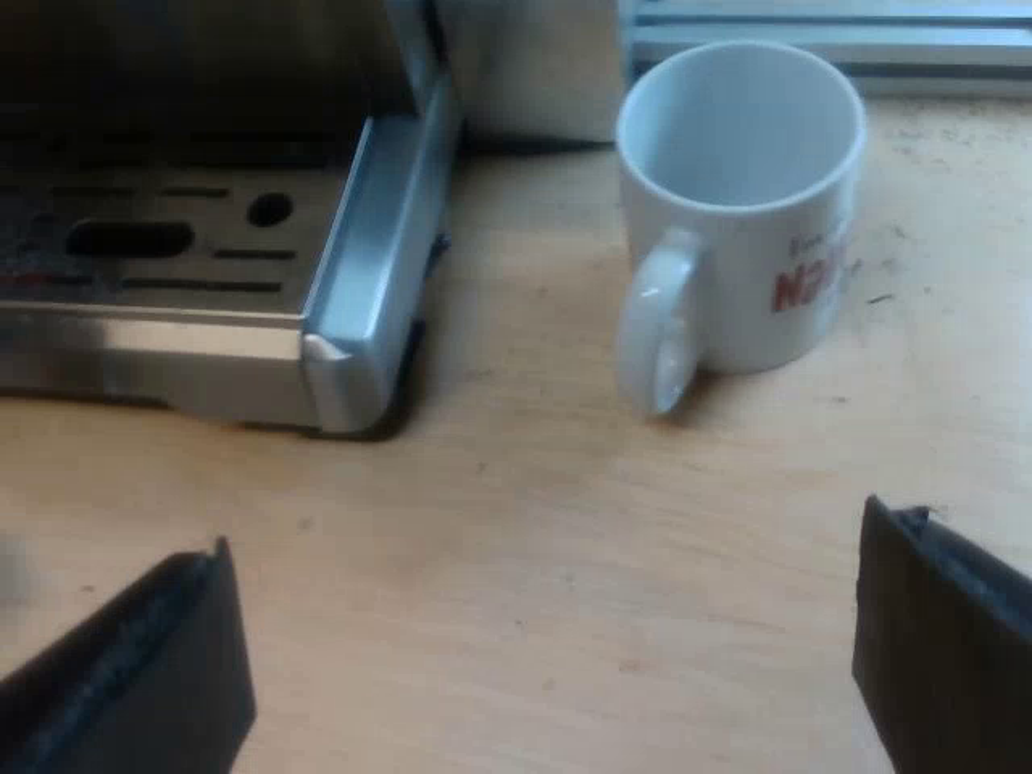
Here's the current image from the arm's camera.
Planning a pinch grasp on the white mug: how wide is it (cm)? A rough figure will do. 7 cm
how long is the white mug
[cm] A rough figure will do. 12 cm
